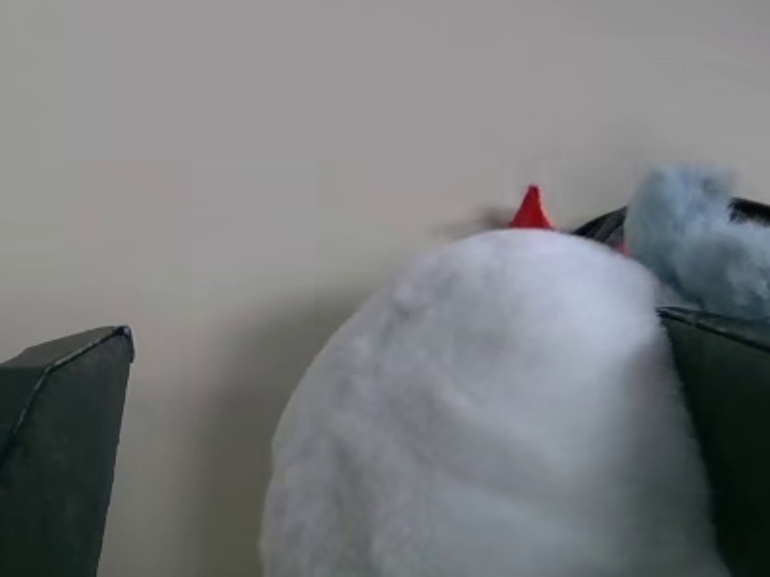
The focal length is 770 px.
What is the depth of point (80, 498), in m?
0.083
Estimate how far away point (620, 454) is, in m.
0.090
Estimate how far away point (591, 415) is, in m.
0.091
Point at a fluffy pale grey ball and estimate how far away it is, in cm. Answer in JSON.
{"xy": [508, 466], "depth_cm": 9.0}
